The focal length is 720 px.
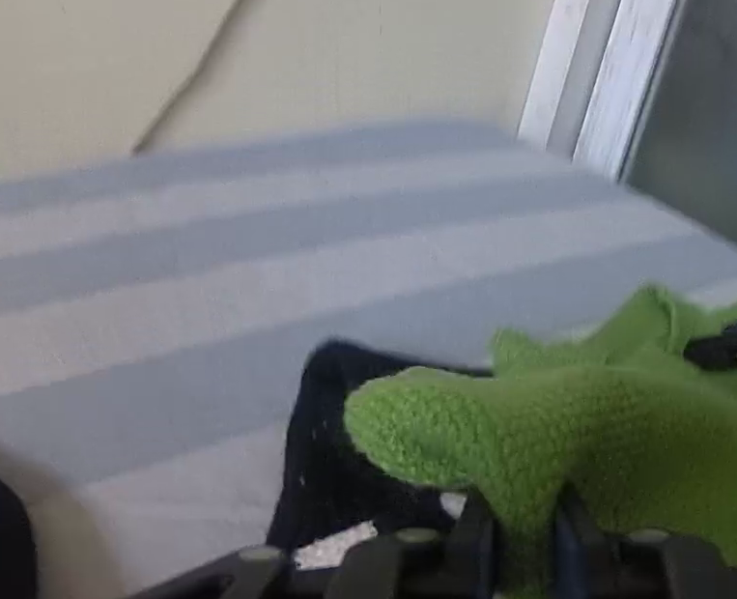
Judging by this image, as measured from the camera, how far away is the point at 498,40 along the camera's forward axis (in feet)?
2.168

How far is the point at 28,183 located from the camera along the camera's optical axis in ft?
1.498

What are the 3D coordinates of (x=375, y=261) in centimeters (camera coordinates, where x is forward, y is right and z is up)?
(41.3, 0.4, 2.2)

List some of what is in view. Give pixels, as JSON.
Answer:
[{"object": "green knit sweater", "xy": [592, 434]}]

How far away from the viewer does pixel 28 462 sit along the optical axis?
25.2 cm

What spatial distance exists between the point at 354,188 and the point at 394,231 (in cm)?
6.1

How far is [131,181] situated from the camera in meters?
0.467

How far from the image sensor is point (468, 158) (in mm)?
579

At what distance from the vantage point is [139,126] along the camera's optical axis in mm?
506

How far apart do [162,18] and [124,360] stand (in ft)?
0.910

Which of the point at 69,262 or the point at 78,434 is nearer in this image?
the point at 78,434

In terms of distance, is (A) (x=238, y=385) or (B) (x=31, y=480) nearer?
(B) (x=31, y=480)

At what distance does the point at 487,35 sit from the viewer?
650 millimetres

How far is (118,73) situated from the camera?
1.562ft

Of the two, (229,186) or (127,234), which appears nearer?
(127,234)

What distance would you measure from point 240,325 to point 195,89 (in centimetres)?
25.2

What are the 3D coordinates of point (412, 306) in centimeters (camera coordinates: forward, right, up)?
(37.7, 2.3, -0.4)

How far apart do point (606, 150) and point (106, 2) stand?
0.479 m
